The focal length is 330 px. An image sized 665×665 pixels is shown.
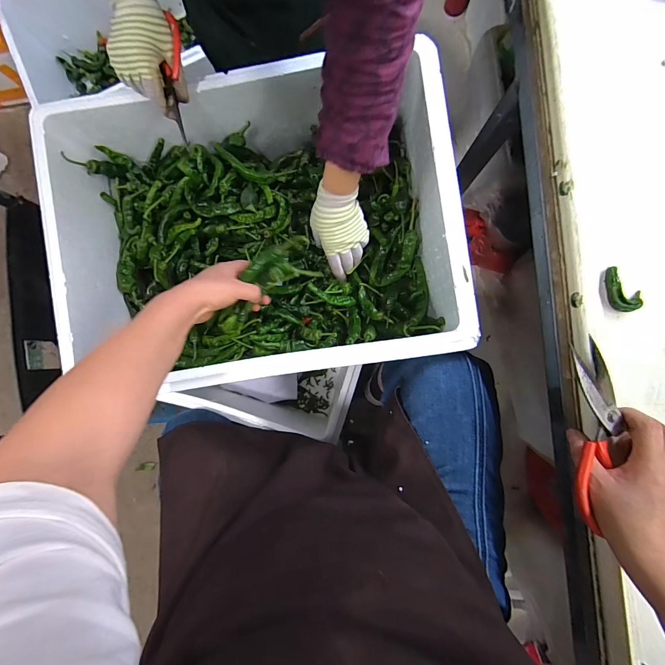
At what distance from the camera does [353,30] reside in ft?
1.068

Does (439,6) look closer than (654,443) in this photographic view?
No

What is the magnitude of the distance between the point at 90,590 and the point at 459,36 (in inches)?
58.71

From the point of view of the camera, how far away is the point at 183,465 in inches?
22.16

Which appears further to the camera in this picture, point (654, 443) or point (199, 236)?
point (199, 236)

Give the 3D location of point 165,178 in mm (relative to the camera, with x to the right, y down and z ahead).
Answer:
(-300, -272, 588)

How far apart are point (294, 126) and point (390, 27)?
294mm

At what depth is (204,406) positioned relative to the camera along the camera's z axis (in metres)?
0.702

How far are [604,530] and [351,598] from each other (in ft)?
0.865

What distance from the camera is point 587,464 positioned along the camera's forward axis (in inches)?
13.17

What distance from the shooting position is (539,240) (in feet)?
1.349

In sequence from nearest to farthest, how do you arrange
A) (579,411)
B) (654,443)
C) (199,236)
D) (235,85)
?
(654,443)
(579,411)
(235,85)
(199,236)

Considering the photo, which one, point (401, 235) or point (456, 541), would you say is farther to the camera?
point (401, 235)

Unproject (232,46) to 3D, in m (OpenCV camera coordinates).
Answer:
(-0.179, -0.505, 0.598)

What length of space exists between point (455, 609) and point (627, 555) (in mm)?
179

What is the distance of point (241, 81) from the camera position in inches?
19.13

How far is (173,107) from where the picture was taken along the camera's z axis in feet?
1.462

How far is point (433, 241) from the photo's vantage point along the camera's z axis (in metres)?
0.514

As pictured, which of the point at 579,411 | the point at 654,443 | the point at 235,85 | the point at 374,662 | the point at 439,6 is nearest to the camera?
the point at 374,662

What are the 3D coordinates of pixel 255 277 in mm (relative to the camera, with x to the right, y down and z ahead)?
(-111, -76, 465)

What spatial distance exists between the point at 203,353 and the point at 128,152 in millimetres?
377

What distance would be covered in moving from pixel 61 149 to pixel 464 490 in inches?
29.80

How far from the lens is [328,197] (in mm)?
509
